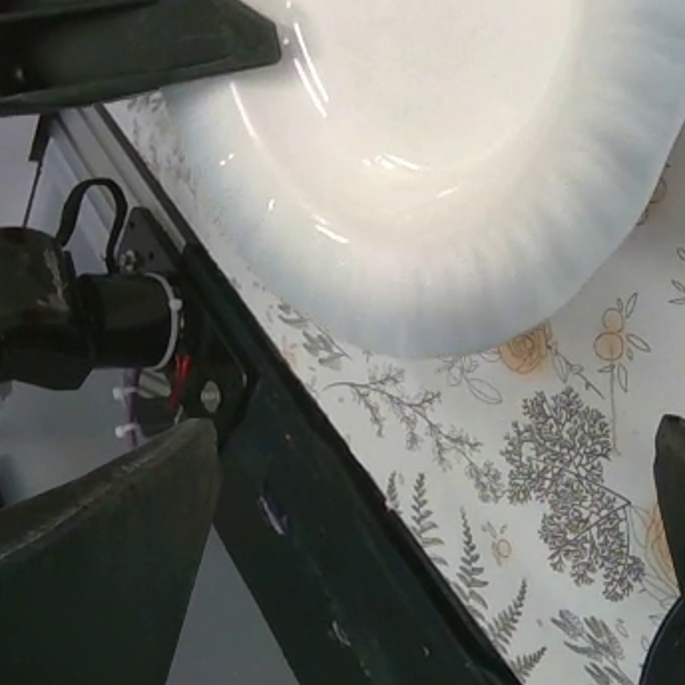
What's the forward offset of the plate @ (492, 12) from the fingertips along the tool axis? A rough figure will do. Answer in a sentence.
Counting only the direction the gripper points, the plate @ (492, 12) is ahead of the jaw tips by 4 in.
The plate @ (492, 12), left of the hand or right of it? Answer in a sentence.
Compared with the jaws, the plate @ (492, 12) is off to the right.
